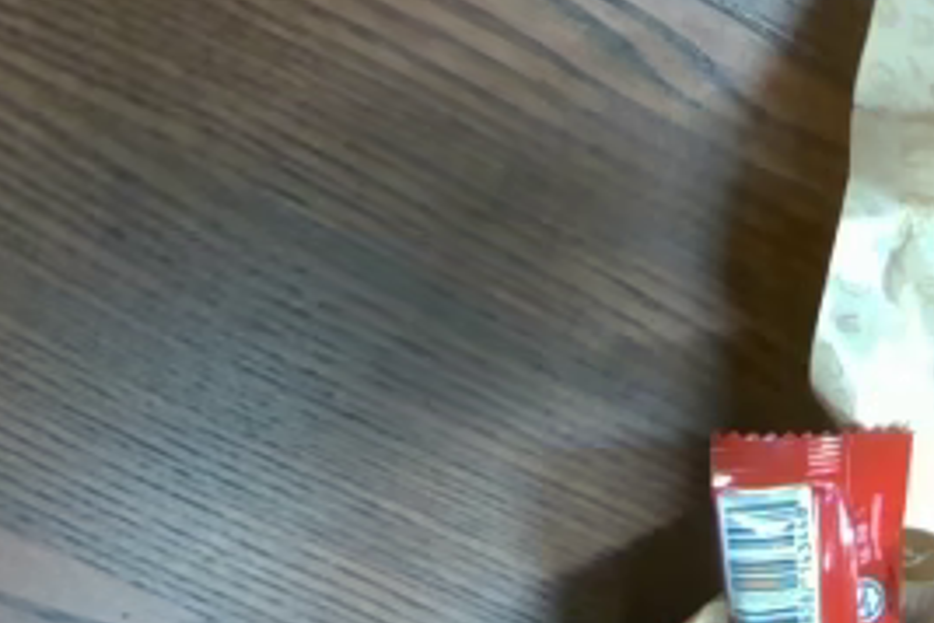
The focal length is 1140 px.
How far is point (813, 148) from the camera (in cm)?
22.2
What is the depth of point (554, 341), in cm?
22.9
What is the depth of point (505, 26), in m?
0.21
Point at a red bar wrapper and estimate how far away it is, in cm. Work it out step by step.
Position in the image: (809, 491)
Edge pixels: (732, 621), (897, 621)
Size in the image = 897 − 732 = 165 px
Actual size ≈ 2.8 cm
Distance from the camera = focal length × actual size / size in the image = 1140 × 2.8 / 165 = 19.3 cm
